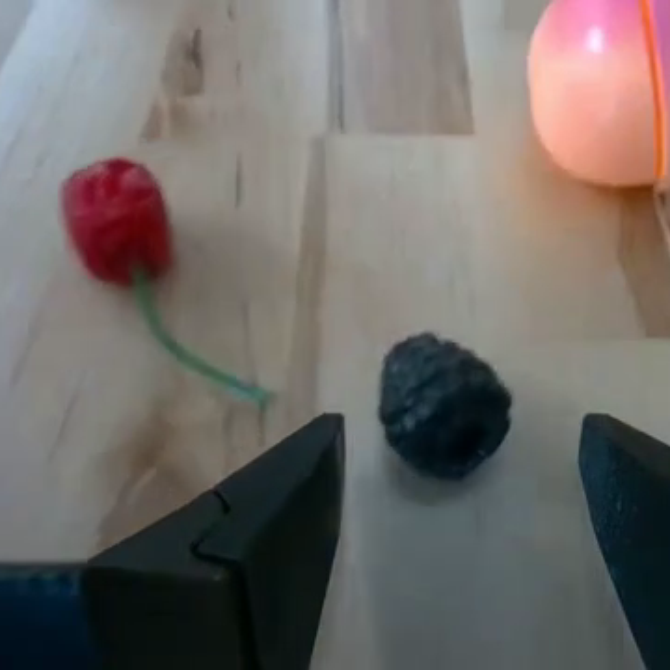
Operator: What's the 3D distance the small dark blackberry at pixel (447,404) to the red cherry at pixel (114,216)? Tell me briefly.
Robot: Best guess: 3.0 inches.
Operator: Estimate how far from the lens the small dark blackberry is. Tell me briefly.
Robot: Approximately 4.0 inches.
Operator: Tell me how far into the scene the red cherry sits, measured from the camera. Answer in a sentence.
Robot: That's 4.7 inches.
